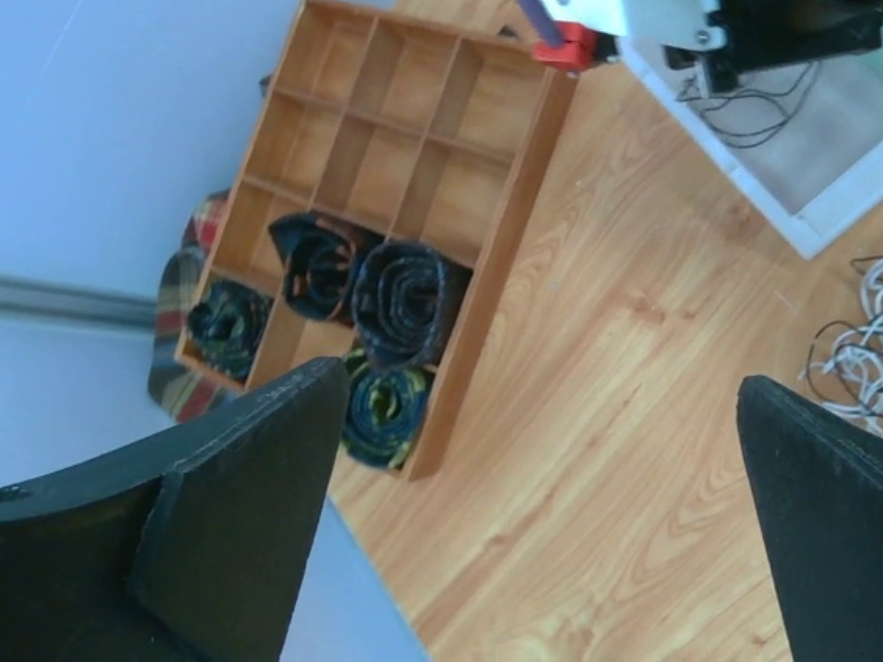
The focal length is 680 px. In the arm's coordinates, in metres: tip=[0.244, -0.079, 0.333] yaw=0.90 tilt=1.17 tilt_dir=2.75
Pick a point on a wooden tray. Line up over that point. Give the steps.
Wooden tray: pixel (493, 208)
Where the gripper would land: (821, 422)
Offset right in the picture ≈ -0.240 m
Offset up in the picture ≈ 0.170 m
Picture right, in the arm's axes = (cos(yaw), sin(yaw)) = (cos(0.90), sin(0.90)) = (0.622, 0.783)
Picture up, in the arm's axes = (-sin(yaw), cos(yaw)) = (-0.783, 0.622)
Move = offset right × picture right + offset up × picture up = -0.240 × (0.622, 0.783) + 0.170 × (-0.783, 0.622) = (-0.282, -0.082) m
New position = tip + move = (0.244, -0.079) + (-0.282, -0.082) = (-0.038, -0.161) m
Distance to move = √((-0.282)² + (-0.082)²) = 0.294 m
Already lined up (within 0.02 m)? 0.294 ≥ 0.02, so no
